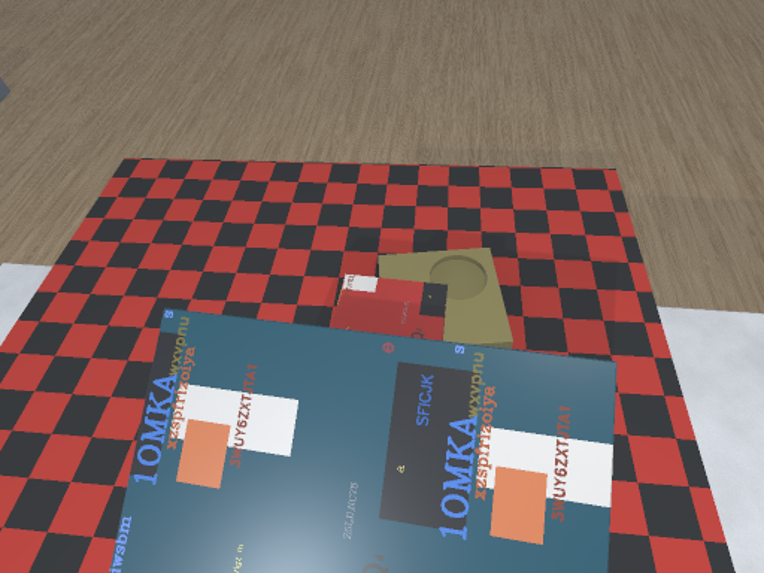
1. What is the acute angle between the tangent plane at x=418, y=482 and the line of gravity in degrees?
63 degrees
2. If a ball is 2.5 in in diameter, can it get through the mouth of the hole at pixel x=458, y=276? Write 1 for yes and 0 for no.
0
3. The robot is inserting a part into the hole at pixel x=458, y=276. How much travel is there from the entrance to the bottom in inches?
0.2 in
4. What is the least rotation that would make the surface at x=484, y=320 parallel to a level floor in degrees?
0 degrees
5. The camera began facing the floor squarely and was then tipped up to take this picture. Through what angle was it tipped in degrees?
38 degrees
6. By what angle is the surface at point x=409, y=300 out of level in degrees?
0 degrees
